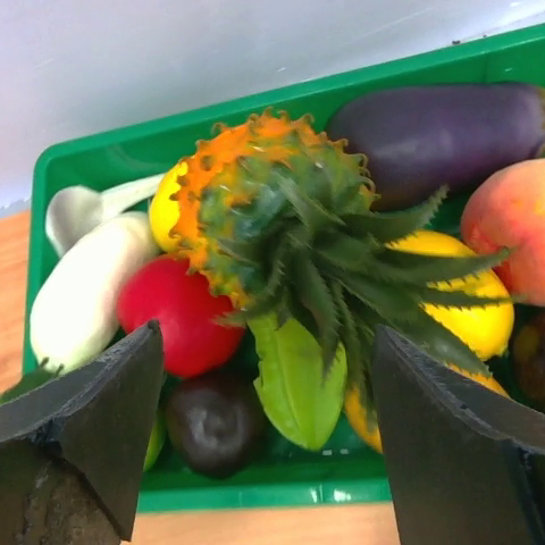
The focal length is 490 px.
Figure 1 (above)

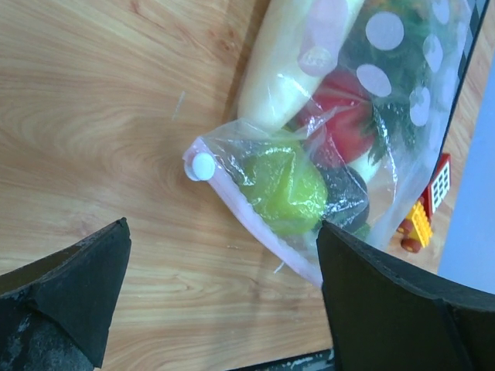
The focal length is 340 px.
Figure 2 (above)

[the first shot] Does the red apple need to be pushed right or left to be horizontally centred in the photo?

right

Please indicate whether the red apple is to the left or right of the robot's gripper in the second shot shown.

right

